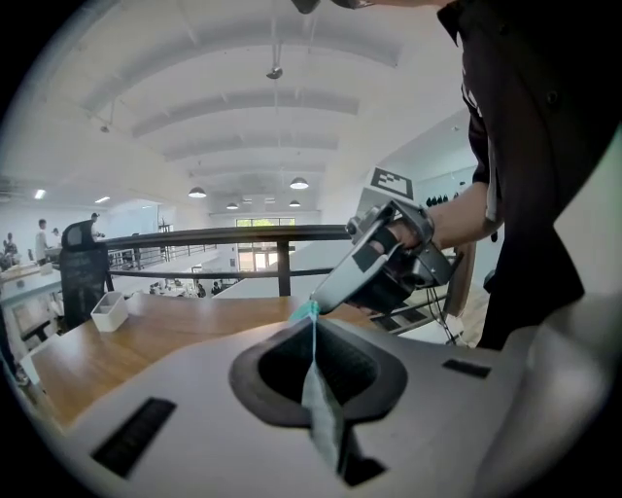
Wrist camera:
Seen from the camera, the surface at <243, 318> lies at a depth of 0.40m.
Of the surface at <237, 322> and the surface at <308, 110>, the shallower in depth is the surface at <237, 322>.
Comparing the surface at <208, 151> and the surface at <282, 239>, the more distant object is the surface at <208, 151>.
